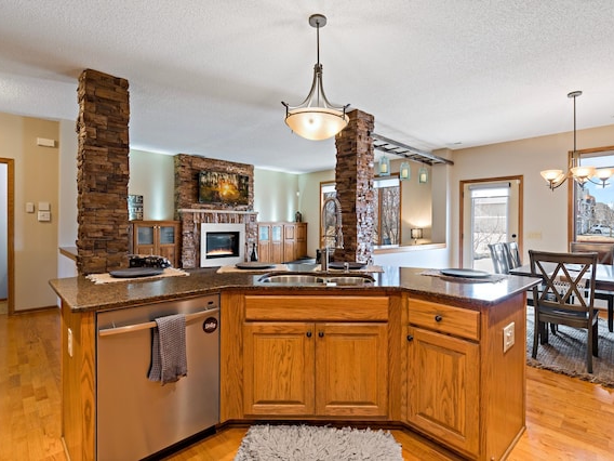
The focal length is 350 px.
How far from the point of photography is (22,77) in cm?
331

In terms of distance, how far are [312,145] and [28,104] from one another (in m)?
3.85

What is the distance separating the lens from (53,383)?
276cm

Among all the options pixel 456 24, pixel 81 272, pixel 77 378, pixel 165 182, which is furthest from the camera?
pixel 165 182

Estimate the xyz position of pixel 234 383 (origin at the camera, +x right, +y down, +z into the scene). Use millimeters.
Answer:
(-429, 906, 2069)

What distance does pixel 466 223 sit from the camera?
6.19m

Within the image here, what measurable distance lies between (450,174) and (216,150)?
4370 millimetres

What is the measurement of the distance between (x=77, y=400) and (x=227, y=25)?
94.0 inches

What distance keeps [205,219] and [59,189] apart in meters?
2.86

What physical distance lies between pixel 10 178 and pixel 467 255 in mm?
7008

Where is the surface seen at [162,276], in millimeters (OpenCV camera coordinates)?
(-975, 312, 2382)

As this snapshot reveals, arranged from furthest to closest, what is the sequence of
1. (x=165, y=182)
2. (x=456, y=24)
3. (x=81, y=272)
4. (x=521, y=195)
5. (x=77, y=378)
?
(x=165, y=182) → (x=521, y=195) → (x=81, y=272) → (x=456, y=24) → (x=77, y=378)

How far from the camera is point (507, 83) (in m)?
3.27

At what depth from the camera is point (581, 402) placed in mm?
2378

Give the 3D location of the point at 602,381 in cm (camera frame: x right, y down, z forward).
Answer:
(230, 117, 264)

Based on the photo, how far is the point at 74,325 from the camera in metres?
1.67

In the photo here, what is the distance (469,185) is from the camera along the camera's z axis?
20.0ft

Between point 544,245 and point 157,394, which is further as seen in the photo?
point 544,245

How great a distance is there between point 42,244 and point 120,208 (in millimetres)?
2615

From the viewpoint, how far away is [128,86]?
3.23 m

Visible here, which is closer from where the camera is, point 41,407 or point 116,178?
point 41,407

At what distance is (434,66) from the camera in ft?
9.66

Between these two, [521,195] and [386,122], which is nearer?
[386,122]
